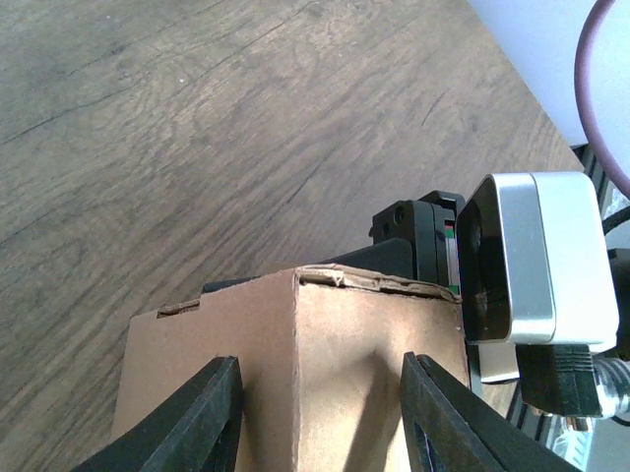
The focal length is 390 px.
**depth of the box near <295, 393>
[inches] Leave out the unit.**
3.2

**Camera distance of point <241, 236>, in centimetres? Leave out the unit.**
27.7

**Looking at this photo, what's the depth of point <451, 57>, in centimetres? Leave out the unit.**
46.3

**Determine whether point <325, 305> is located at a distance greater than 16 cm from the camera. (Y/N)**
N

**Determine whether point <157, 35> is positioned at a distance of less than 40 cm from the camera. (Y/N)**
Y

